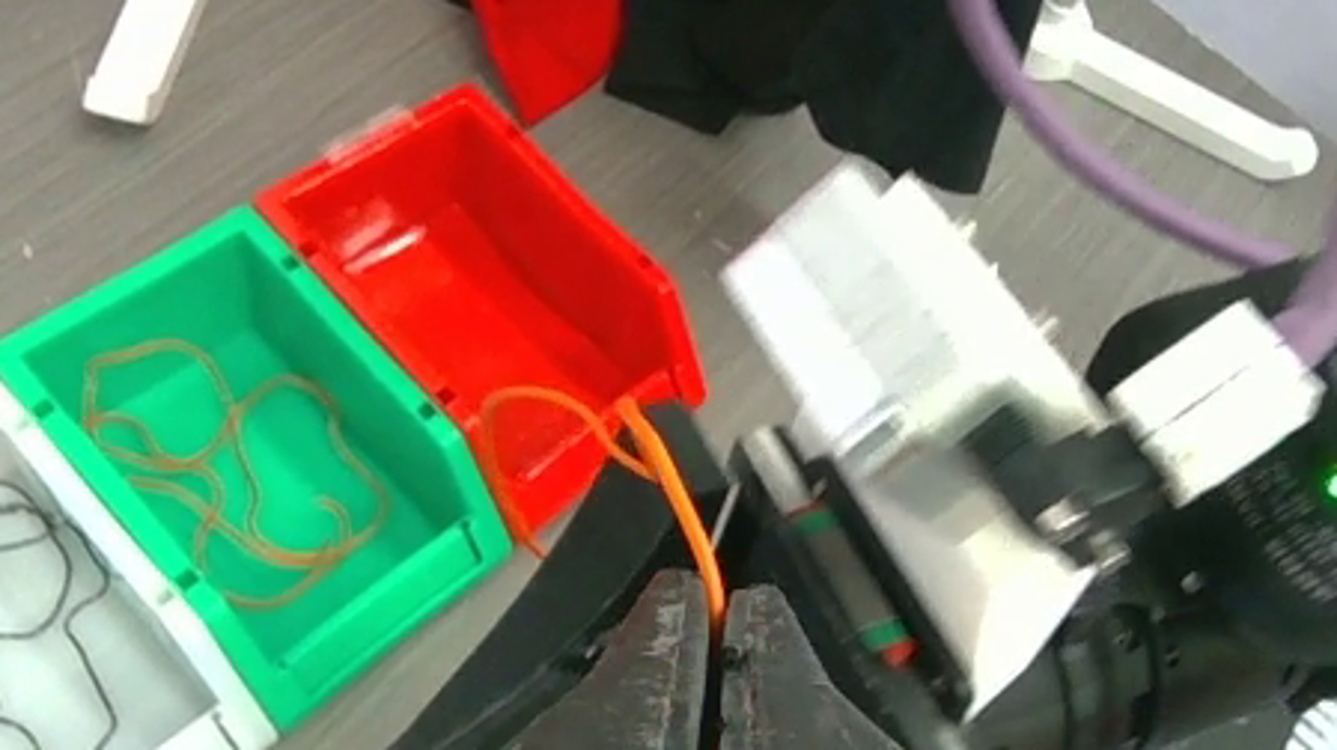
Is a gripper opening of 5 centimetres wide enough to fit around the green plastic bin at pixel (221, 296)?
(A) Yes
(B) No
(B) No
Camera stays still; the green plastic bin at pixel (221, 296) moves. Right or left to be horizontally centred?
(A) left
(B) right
(B) right
